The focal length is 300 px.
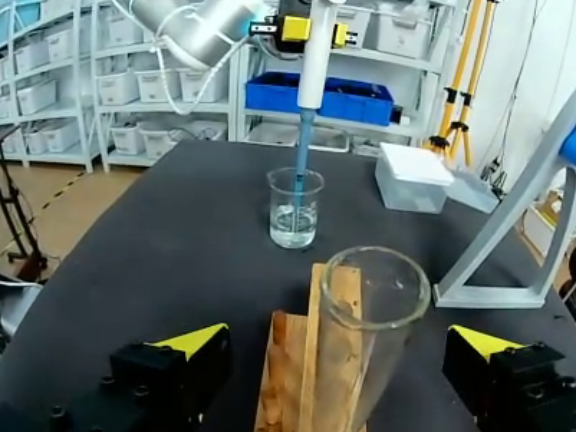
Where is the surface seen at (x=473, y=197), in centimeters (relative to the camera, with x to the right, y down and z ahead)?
(30.6, -3.3, 43.7)

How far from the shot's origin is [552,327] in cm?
24.8

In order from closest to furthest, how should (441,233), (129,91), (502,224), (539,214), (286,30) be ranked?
(502,224)
(286,30)
(441,233)
(539,214)
(129,91)

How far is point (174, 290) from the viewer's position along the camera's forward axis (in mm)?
309

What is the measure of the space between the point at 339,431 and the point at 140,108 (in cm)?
219.8

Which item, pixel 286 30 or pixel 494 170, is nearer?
pixel 286 30

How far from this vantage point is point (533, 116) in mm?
1847

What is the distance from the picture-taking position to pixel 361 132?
2147 mm

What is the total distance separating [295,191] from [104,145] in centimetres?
234.8

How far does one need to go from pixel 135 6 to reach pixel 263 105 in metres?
1.270

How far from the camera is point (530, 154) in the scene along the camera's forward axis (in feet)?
6.671

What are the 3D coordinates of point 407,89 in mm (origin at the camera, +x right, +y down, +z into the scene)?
(848, -949, 1978)

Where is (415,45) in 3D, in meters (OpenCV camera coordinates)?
(0.644, -0.932, 1.334)

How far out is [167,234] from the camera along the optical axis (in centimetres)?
38.6

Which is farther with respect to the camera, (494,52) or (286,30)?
(494,52)

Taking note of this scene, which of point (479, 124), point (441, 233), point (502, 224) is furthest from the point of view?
point (479, 124)

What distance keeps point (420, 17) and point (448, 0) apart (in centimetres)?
27.2

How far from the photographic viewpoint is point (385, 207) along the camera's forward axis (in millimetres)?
464

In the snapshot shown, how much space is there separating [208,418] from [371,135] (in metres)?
2.206

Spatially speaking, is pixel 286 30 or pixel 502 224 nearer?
pixel 502 224

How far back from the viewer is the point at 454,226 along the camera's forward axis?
16.90 inches

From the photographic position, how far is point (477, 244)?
0.840 ft

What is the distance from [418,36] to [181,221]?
1543 millimetres
